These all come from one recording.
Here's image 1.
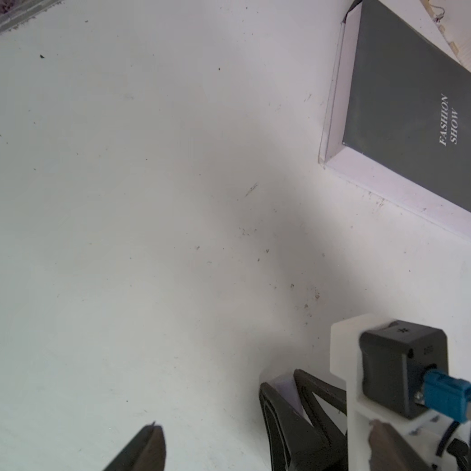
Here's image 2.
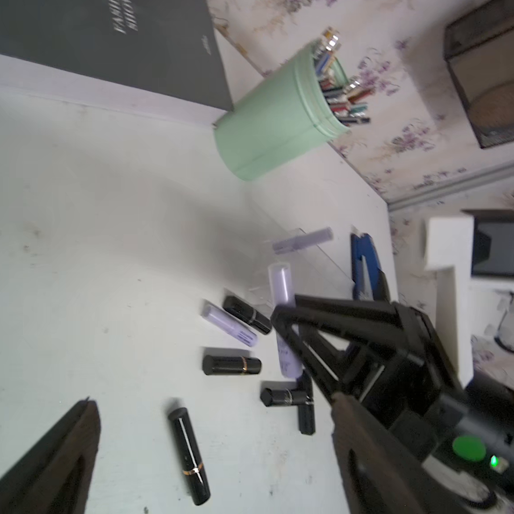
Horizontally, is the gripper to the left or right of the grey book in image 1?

Left

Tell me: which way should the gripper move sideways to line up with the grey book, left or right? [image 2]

Left

